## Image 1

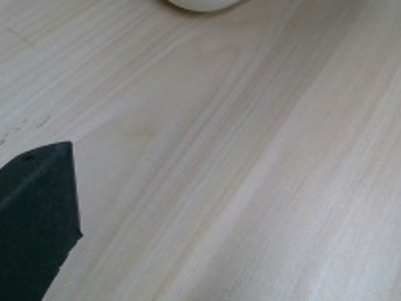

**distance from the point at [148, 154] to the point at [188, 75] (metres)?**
0.055

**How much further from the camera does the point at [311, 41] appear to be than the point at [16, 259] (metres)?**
0.190

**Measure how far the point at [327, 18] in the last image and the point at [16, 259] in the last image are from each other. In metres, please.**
0.260

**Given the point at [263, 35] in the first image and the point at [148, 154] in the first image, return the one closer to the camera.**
point at [148, 154] in the first image

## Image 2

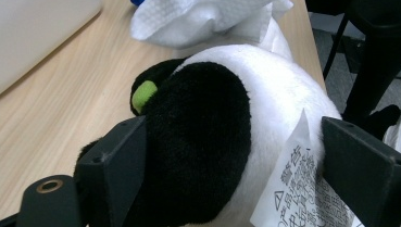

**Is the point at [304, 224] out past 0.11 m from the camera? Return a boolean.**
False

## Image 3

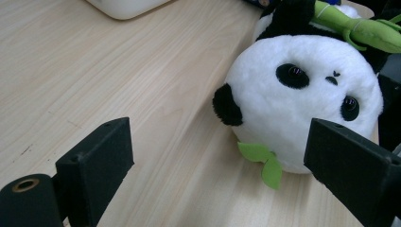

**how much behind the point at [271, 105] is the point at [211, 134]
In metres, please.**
0.077

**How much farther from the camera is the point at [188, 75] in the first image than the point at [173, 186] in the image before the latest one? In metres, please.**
0.144

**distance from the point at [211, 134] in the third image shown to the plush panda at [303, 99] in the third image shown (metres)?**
0.111

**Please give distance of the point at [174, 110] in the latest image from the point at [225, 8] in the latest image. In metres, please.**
0.249

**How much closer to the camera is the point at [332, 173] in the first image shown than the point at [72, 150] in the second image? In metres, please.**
0.034

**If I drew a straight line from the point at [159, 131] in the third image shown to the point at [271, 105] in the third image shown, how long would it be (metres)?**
0.126

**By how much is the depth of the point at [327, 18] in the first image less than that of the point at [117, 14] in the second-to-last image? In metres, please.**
0.114

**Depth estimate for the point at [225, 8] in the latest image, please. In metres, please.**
0.384

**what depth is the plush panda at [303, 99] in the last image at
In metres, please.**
0.150

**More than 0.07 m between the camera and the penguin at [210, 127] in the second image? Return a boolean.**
True

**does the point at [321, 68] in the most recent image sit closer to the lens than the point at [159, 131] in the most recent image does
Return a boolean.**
True

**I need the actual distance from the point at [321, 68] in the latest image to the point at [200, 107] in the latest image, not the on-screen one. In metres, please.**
0.138

